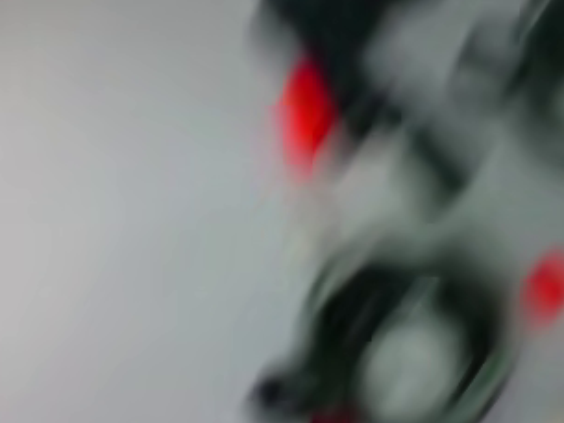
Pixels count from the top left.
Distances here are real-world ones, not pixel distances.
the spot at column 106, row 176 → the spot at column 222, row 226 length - 6 cm
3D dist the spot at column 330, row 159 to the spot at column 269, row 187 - 3 cm
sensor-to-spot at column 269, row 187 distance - 48 cm
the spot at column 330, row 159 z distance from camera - 49 cm
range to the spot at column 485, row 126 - 48 cm
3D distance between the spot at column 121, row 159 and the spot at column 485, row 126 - 16 cm
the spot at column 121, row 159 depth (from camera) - 50 cm
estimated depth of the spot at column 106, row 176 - 50 cm
